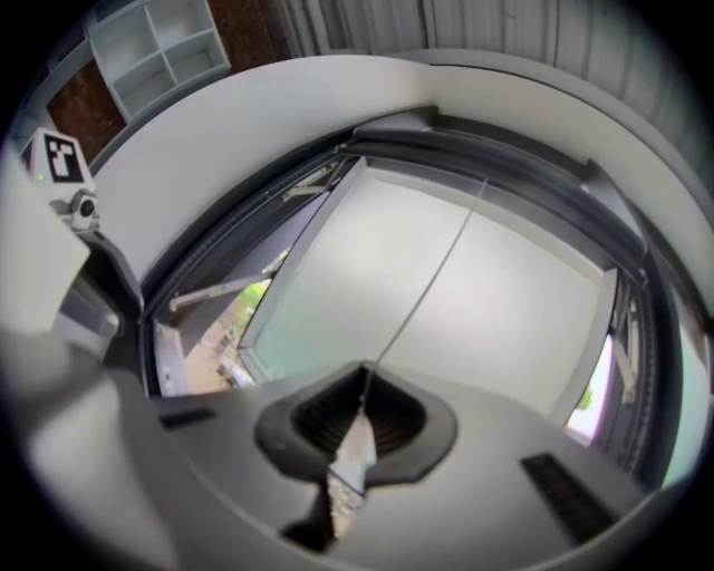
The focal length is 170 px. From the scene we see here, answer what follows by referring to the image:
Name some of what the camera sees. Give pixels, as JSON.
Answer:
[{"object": "cord", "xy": [430, 284]}]

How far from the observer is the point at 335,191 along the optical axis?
476 mm

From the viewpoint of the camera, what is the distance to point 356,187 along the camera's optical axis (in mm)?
510

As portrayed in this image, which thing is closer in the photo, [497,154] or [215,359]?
[497,154]

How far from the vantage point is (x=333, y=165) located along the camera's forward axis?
1.412 ft

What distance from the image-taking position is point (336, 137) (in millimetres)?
416

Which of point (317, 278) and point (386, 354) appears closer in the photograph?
point (386, 354)

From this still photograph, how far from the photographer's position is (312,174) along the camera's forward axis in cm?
40.3

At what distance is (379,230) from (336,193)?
0.623 feet

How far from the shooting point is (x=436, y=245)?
370 mm

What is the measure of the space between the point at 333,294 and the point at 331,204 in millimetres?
281

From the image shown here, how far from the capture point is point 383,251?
41.7 cm

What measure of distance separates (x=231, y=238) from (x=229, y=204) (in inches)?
3.16

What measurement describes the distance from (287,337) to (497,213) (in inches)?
26.01

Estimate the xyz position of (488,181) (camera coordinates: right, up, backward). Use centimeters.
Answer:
(28.5, 22.1, -29.0)

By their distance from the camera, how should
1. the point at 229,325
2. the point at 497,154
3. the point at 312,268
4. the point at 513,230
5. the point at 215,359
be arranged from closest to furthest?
the point at 497,154, the point at 513,230, the point at 312,268, the point at 215,359, the point at 229,325

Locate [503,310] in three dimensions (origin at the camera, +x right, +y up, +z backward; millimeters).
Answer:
(296, -63, -283)

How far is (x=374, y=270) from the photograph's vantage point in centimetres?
41.3
